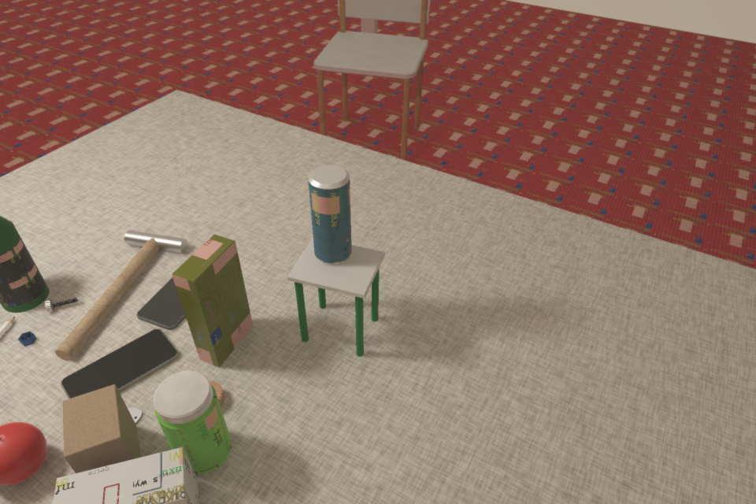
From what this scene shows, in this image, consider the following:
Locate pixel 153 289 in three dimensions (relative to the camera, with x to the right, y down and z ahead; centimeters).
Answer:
(-37.8, 6.3, 91.2)

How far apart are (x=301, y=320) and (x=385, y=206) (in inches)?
14.89

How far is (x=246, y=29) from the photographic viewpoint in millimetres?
3878

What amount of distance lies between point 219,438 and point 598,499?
18.20 inches

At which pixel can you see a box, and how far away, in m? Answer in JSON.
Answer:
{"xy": [214, 299], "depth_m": 0.730}

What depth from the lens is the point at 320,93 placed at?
2.357 meters

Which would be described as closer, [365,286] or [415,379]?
[365,286]

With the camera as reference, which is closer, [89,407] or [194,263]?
[89,407]

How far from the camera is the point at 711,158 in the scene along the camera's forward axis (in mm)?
2614

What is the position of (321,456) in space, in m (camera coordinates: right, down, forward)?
(-0.072, 0.261, 0.691)

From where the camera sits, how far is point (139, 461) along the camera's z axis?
60.0cm

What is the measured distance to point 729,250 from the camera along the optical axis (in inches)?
82.61

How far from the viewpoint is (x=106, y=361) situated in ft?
2.588

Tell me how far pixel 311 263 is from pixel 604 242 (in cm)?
58.3

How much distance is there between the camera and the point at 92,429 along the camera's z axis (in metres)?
0.611

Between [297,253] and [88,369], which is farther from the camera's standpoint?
[297,253]

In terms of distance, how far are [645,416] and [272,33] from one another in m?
3.728

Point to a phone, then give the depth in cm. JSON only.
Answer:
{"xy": [123, 365], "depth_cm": 78.3}

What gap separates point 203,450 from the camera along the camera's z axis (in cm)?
63.5
